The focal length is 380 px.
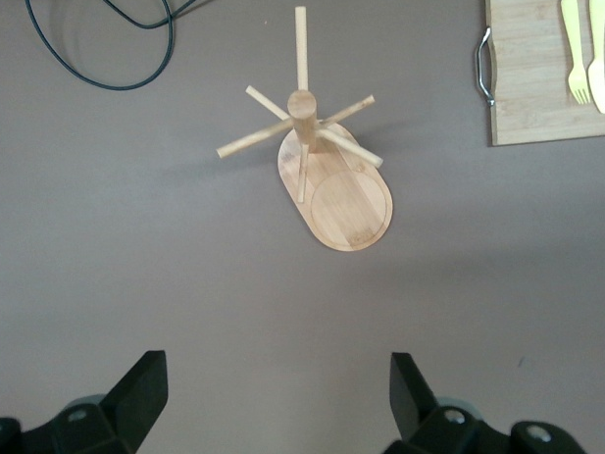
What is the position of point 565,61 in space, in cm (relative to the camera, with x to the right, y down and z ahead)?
(39.3, -24.8, 56.7)

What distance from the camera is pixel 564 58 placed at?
56.6 centimetres

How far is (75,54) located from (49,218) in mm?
267

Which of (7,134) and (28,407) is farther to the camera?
(28,407)

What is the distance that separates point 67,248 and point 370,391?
0.561 meters

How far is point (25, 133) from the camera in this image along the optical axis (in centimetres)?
61.3

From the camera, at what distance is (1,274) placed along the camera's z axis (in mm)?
633

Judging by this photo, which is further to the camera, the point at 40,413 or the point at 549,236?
the point at 40,413

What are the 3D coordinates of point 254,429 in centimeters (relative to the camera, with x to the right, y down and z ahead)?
(-8.3, 35.0, 64.8)

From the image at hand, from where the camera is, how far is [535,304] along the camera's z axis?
2.024 feet

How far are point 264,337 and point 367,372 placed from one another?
0.598ft

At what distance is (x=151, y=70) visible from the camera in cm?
60.1

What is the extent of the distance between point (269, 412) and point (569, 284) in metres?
0.540

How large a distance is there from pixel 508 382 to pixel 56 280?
30.63 inches

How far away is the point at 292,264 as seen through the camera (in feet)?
2.040

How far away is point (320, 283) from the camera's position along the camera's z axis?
624 mm

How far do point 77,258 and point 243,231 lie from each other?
28.3cm

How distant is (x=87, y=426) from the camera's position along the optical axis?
0.330 feet

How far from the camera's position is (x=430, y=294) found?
62.0cm

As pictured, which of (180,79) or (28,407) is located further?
(28,407)

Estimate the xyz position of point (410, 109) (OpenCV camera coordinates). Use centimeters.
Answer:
(16.9, -18.5, 59.6)
